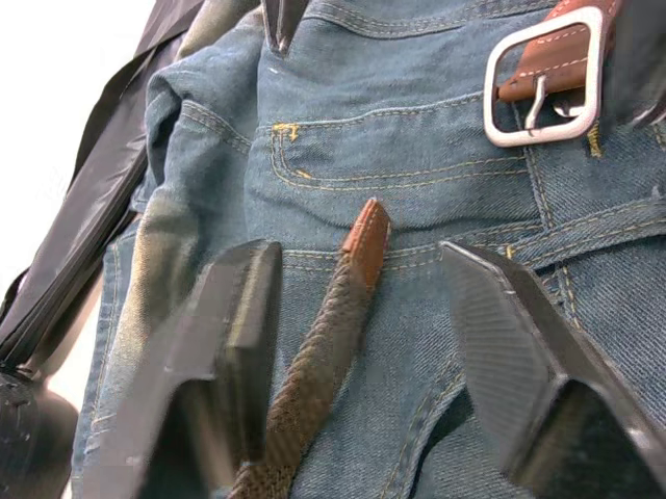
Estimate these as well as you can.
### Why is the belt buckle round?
The buckle isn't round; it is a rectangular frame with rounded corners.

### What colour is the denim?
Faded blue

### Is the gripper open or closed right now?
Open

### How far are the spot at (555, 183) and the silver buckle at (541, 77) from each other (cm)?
about 3.3cm

